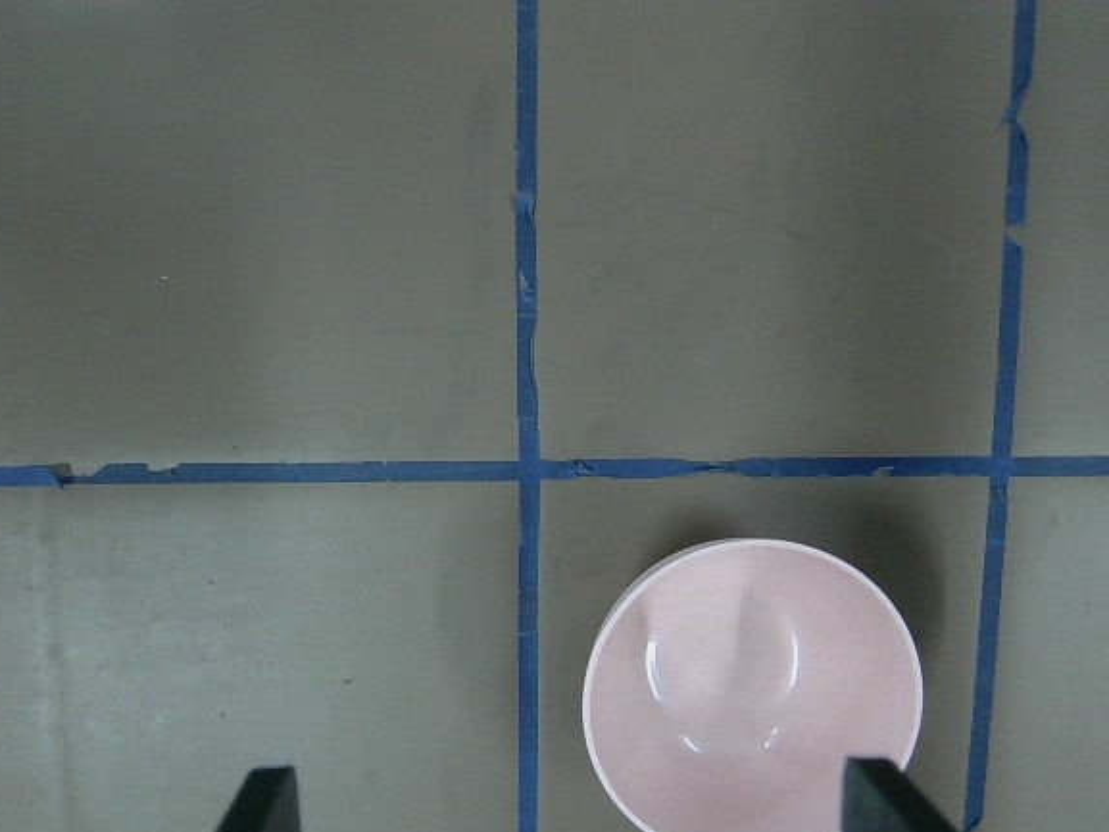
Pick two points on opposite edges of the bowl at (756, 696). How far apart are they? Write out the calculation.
True size ≈ 15.4 cm
Edges: (633, 821), (861, 573)
Apparent size = √((861 - 633)² + (821 - 573)²) = 337 px
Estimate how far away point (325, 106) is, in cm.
41.8
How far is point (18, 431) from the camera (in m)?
0.44
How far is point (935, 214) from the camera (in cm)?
42.7
